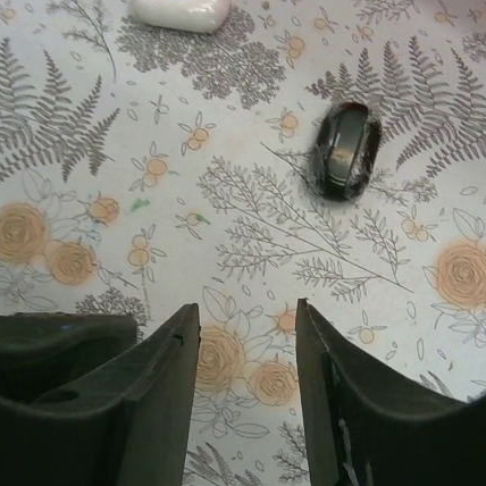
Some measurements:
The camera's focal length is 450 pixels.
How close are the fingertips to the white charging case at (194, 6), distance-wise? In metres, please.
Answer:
It measures 0.24 m.
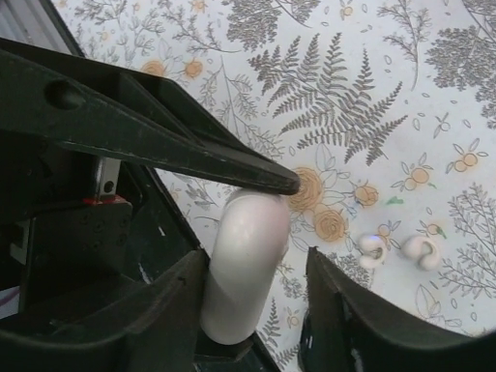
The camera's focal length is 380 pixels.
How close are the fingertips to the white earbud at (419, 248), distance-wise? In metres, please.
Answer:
It measures 0.19 m.
